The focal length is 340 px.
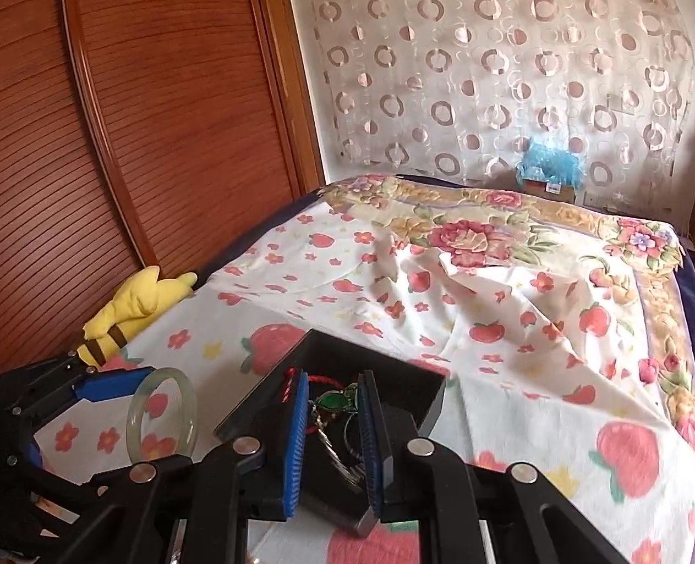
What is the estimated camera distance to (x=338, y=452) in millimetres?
243

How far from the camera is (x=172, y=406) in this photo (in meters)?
0.309

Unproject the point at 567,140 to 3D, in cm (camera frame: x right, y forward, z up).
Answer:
(120.4, 145.1, 78.7)

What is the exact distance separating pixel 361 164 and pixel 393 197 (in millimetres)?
1033

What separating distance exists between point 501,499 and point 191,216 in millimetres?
1055

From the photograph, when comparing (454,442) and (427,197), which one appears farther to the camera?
(427,197)

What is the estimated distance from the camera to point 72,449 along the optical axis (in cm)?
25.7

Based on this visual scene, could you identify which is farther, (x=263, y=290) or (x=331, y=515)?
(x=263, y=290)

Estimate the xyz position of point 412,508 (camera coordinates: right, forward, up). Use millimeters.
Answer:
(16, 66, -53)

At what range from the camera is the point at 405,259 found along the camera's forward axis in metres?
0.918

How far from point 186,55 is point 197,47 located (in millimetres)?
55

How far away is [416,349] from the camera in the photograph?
0.631 metres

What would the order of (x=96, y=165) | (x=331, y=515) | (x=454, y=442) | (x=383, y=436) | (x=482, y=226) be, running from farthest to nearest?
(x=482, y=226) → (x=96, y=165) → (x=454, y=442) → (x=331, y=515) → (x=383, y=436)

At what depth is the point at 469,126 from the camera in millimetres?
1699

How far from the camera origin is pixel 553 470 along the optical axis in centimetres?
20.1

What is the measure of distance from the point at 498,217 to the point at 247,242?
84.8 centimetres

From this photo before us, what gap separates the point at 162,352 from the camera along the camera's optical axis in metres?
0.381

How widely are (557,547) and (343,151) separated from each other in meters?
2.357

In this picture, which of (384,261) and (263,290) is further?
(384,261)

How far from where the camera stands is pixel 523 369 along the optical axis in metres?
0.533

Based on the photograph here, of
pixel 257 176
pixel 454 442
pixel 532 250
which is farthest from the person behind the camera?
pixel 257 176

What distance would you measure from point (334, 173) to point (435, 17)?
1.308m

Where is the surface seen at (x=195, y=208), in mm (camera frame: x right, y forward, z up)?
(-468, 961, 233)
